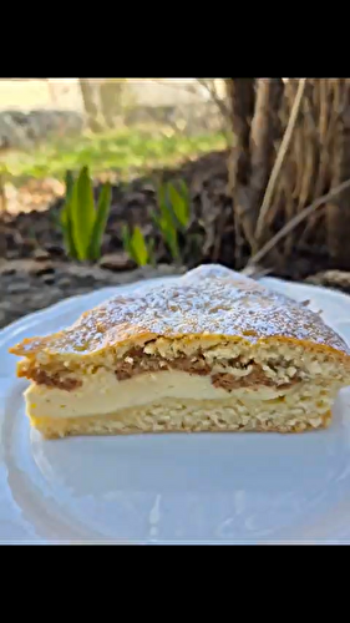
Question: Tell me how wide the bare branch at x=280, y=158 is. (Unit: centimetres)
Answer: about 0.8 cm

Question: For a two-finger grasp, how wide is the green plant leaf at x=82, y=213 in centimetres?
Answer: about 2.7 cm

